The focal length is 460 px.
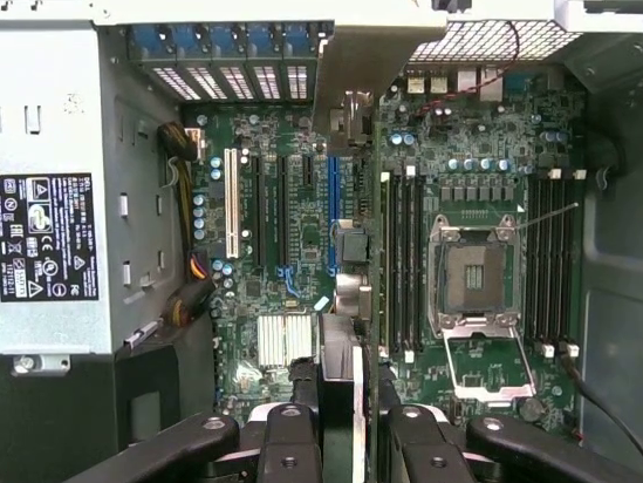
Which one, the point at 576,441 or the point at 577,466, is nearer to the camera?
the point at 577,466

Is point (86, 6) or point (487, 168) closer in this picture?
point (86, 6)

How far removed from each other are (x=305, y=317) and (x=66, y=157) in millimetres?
215

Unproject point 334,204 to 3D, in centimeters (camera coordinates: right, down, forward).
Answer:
(1.0, -3.0, 37.3)

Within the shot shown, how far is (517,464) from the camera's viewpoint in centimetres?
9.7

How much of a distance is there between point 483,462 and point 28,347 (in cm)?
22.6

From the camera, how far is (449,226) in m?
0.38

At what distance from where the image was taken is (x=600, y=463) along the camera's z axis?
0.09 m

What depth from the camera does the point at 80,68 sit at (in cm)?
22.3

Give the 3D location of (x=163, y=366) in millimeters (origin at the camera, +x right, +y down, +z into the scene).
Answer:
(-90, 71, 259)

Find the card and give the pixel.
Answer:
[351,95]

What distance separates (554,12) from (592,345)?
0.880ft

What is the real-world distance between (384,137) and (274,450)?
31.2 cm

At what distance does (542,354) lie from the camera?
374mm

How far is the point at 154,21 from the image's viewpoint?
21.8 cm

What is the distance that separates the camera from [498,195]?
37.4 cm

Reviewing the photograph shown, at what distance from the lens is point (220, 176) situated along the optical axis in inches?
14.42

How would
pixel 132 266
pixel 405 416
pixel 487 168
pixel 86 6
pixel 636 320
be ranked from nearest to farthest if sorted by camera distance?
pixel 405 416 < pixel 86 6 < pixel 132 266 < pixel 636 320 < pixel 487 168
